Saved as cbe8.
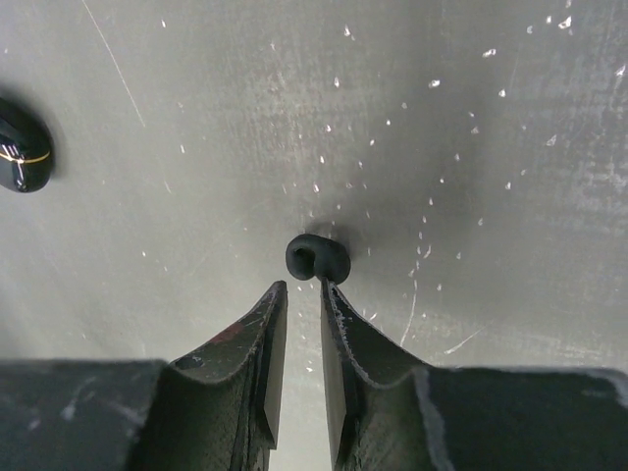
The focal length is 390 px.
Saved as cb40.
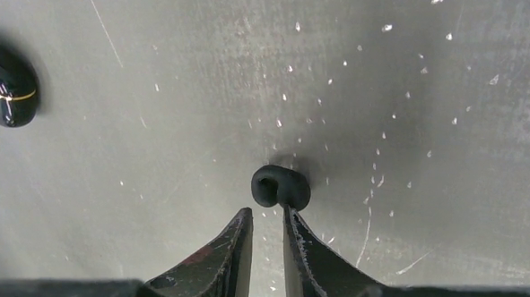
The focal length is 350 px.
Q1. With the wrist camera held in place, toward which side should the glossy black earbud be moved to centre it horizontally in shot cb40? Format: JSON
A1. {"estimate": "right"}

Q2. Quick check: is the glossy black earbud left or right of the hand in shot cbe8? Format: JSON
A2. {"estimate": "left"}

